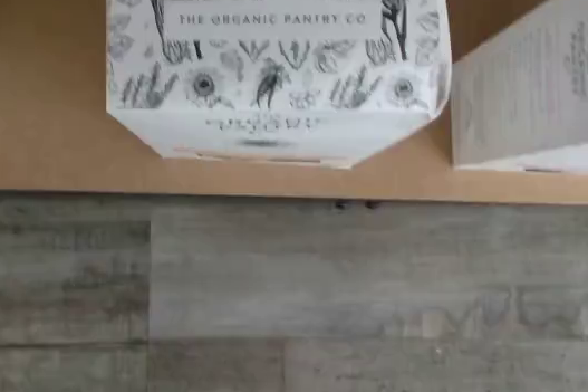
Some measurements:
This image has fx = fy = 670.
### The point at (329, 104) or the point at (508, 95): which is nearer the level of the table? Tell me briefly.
The point at (508, 95) is lower.

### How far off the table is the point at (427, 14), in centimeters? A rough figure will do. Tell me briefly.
It's 19 cm up.

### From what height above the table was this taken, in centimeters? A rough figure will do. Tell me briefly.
The camera is at 42 cm.

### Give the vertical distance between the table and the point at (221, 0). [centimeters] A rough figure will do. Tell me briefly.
It's 19 cm up.

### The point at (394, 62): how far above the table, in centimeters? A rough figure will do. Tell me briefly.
It's 19 cm up.

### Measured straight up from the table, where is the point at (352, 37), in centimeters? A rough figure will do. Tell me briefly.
Its height is 19 cm.

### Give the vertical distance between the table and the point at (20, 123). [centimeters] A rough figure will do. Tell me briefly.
Its height is 0 cm.

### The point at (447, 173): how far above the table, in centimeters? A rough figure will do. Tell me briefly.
Its height is 0 cm.

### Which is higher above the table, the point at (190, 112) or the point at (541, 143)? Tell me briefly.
It's the point at (190, 112).

